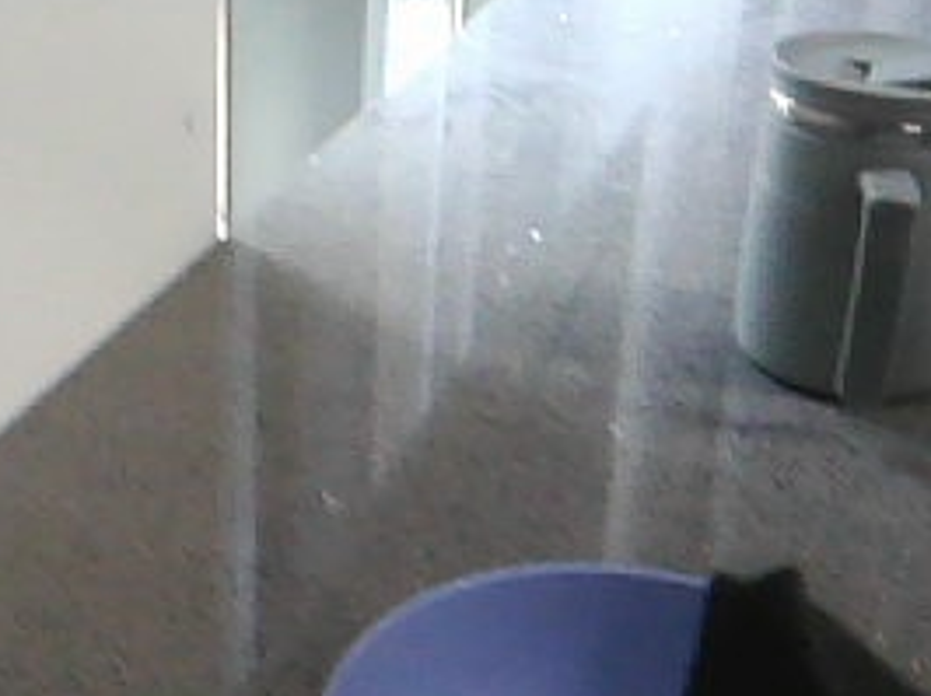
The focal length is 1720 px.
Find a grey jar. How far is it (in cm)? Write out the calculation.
Location: (862, 246)
Endpoints: (838, 398), (891, 35)
Size in pixels = sqrt((891 - 838)^2 + (398 - 35)^2) = 367 px
Real size: about 14.3 cm
Distance from the camera = focal length * real size / size in pixels = 1720 * 14.3 / 367 = 67.0 cm
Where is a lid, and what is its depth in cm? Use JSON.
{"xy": [852, 75], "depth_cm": 65.1}
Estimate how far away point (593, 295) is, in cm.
74.3
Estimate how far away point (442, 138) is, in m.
0.911
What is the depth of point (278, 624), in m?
0.528
